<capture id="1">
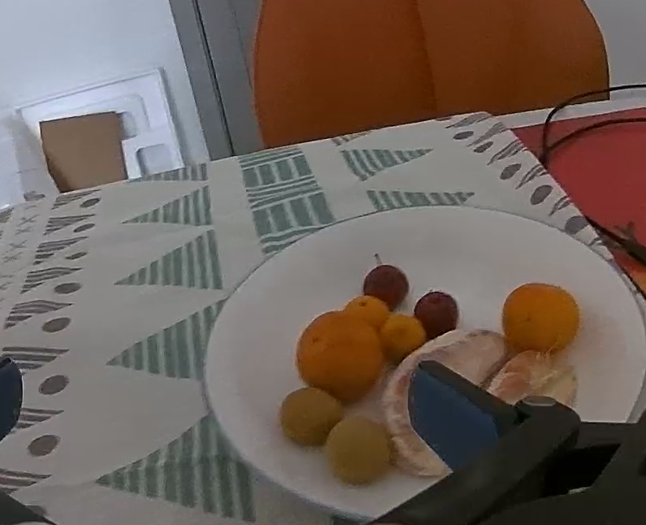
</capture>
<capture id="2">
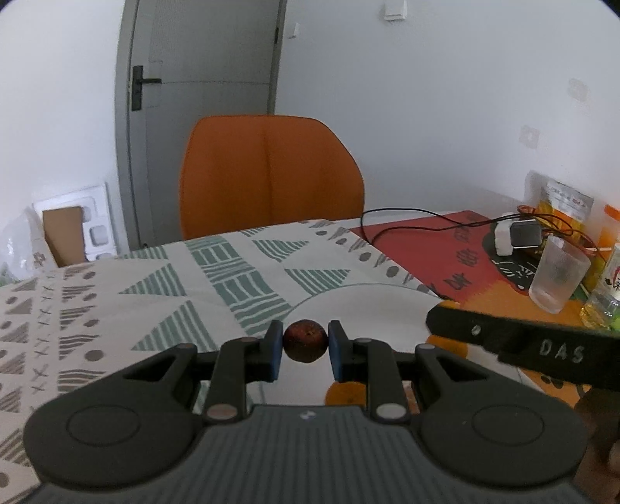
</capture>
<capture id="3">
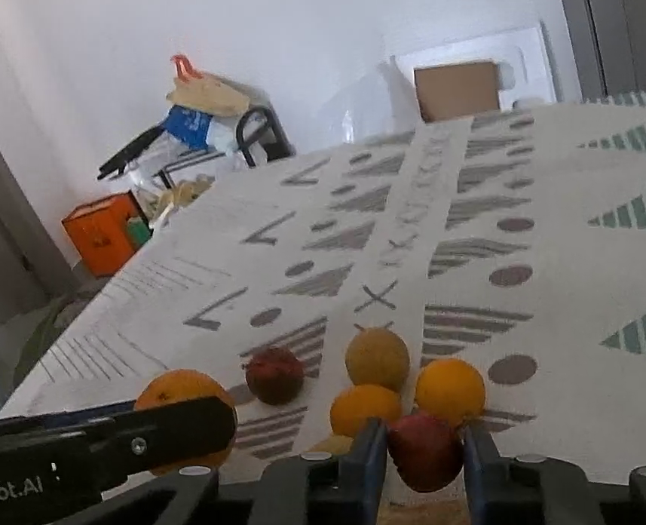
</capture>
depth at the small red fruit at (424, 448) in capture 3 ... 11.9 cm
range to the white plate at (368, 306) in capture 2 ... 25.8 cm
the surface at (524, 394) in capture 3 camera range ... 18.9 cm
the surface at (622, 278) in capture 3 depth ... 20.9 cm
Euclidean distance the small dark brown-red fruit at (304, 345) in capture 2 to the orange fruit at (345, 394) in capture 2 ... 6.6 cm
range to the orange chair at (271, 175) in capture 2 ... 68.5 cm
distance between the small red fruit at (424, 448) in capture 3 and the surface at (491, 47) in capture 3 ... 157.0 cm
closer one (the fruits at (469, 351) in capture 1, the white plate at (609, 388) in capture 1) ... The white plate
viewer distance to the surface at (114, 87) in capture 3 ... 209.2 cm
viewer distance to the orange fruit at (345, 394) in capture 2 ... 16.5 cm
